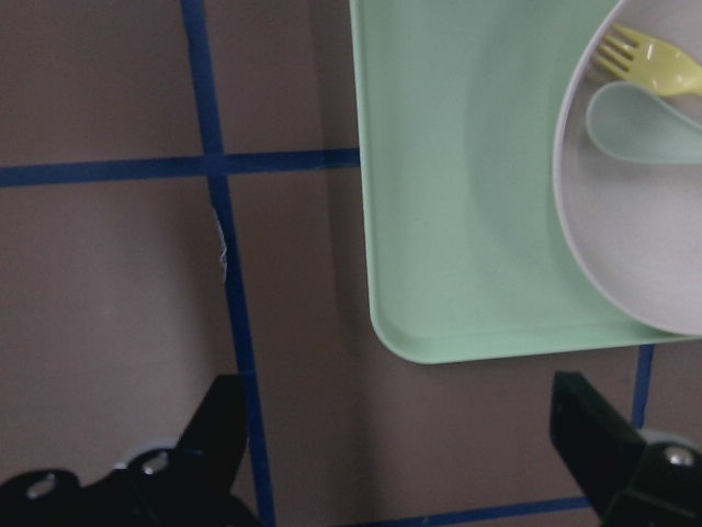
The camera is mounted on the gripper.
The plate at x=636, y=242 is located 197 millimeters from the end effector's fingertips.
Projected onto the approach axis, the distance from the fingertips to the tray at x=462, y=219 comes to 124 millimeters.
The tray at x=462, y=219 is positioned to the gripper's right.
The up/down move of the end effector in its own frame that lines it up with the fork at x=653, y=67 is 113 millimeters up.
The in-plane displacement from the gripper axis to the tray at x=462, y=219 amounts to 40 millimeters right and 37 millimeters up.
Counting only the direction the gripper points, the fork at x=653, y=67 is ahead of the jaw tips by 123 millimeters.
